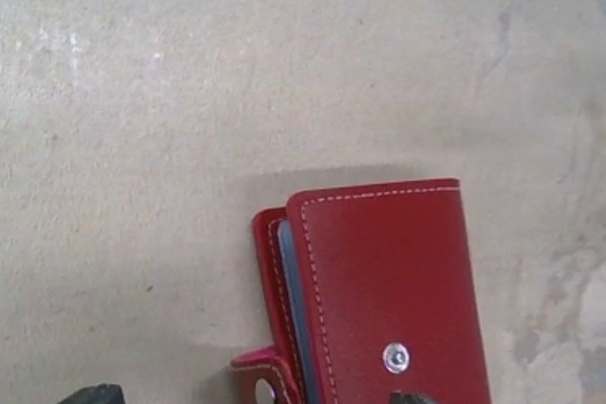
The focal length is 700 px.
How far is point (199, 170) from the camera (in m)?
0.21
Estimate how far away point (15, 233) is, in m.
0.18
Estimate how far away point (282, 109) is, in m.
0.23
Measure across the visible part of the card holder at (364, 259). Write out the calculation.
True size: about 8.1 cm
Edge pixels: (237, 384), (482, 348)
Apparent size = sqrt((482 - 237)^2 + (384 - 348)^2) = 248 px
